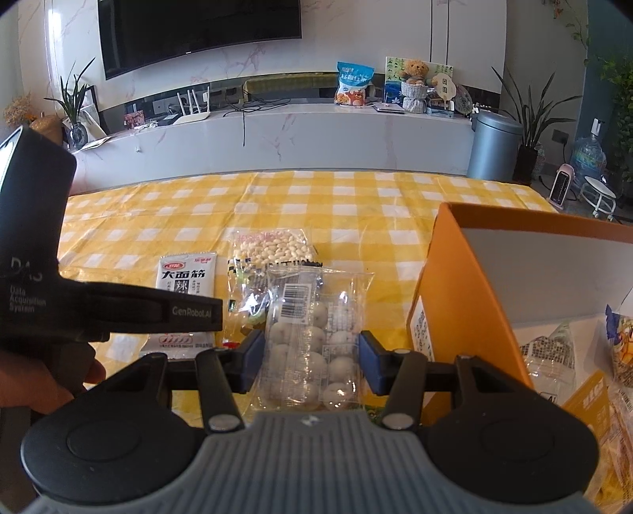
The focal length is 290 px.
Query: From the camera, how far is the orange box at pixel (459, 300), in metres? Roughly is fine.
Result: about 0.12 metres
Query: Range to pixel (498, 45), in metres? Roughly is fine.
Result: about 1.08 metres
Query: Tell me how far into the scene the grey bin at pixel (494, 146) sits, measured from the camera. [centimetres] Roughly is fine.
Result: about 111 centimetres
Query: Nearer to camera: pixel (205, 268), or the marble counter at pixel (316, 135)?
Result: pixel (205, 268)
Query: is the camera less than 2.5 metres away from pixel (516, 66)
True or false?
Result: true
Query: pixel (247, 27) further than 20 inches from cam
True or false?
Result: true
